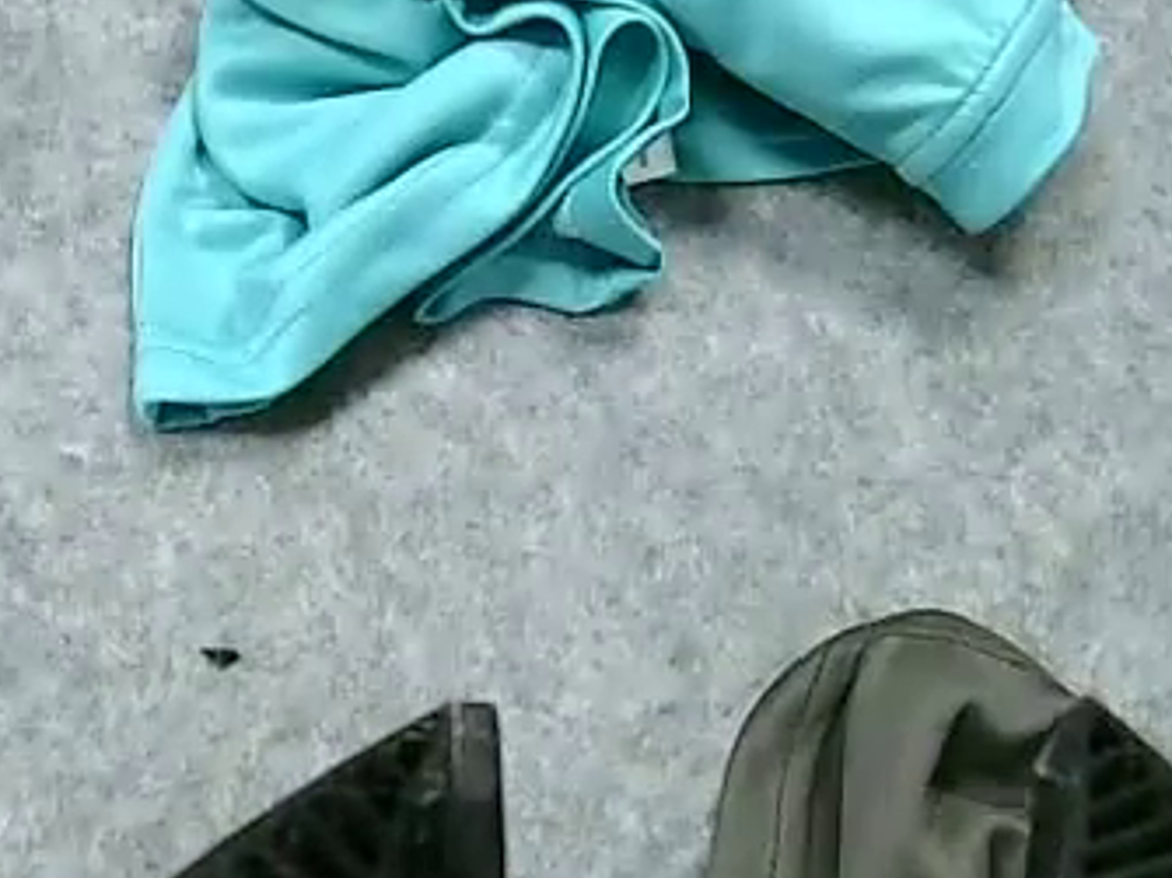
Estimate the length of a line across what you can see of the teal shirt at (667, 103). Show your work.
Real size ~ 18.6 cm
Endpoints: (171, 117), (1088, 92)
Size in pixels = sqrt((1088 - 171)**2 + (117 - 92)**2) = 917 px
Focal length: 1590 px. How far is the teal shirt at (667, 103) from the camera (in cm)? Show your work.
Depth = focal length * real size / size in pixels = 1590 * 18.6 / 917 = 32.3 cm
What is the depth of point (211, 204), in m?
0.32
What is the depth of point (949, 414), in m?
0.33
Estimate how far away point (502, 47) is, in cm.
31.1
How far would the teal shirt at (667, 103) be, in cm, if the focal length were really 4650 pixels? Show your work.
Depth = focal length * real size / size in pixels = 4650 * 18.6 / 917 = 94.3 cm
